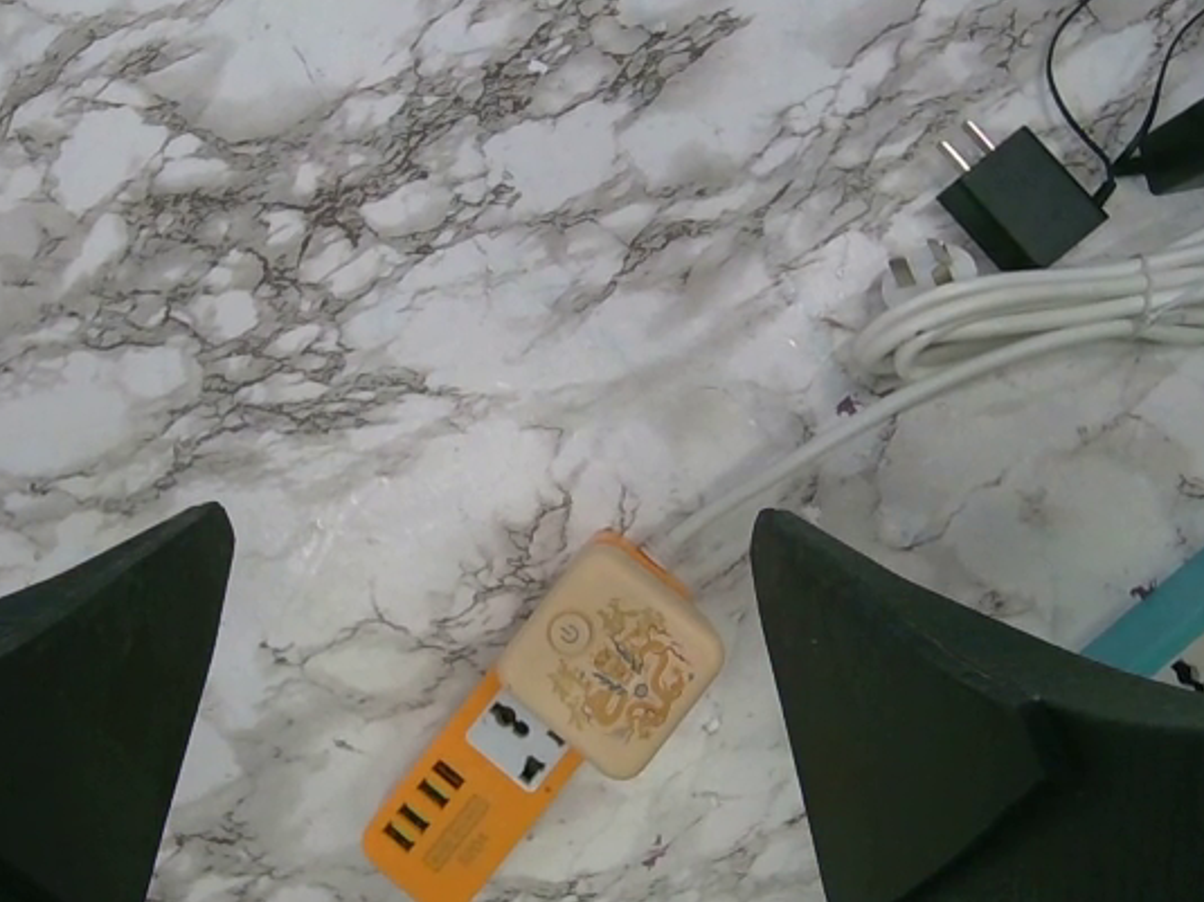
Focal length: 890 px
**Question:** I'm wondering whether the beige cube adapter near (615, 655) is less wide than 30 mm. True or false?
**Answer:** False.

**Question:** What's the depth of the beige cube adapter near (615, 655) in this frame?
**Answer:** About 277 mm.

**Question:** distance camera the black plug adapter near (1025, 210)
**Answer:** About 334 mm.

